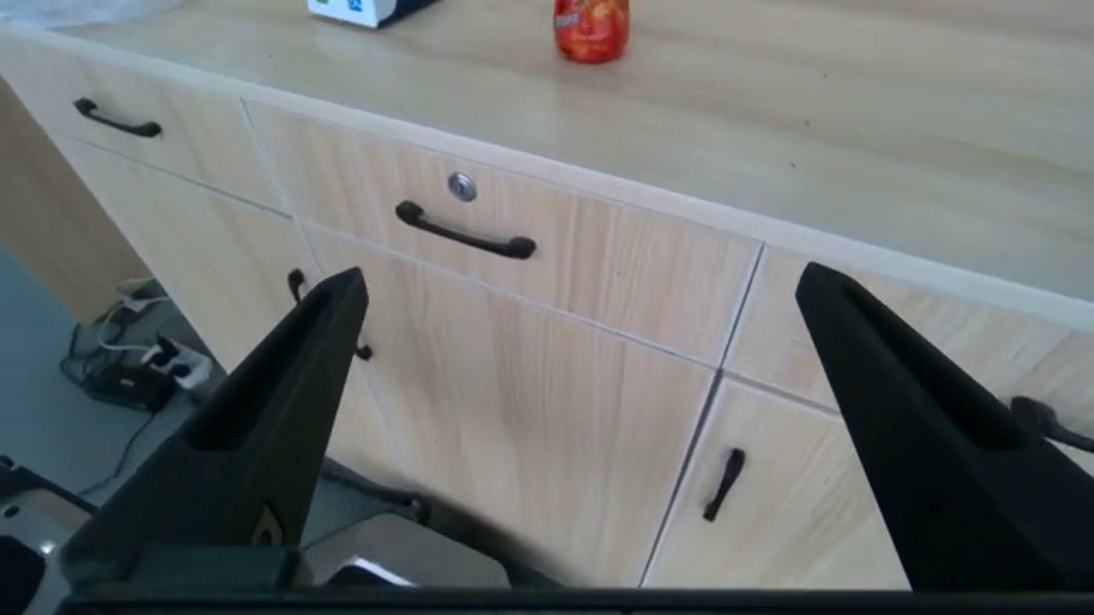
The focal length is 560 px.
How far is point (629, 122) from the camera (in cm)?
36.1
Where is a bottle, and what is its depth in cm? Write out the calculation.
Location: (578, 41)
Edge pixels: (556, 31), (628, 31)
Size in pixels = 628 − 556 = 72 px
Actual size ≈ 5.1 cm
Depth = focal length × actual size / size in pixels = 560 × 5.1 / 72 = 39.7 cm
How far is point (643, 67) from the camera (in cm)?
41.2
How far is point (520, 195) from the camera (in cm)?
34.0
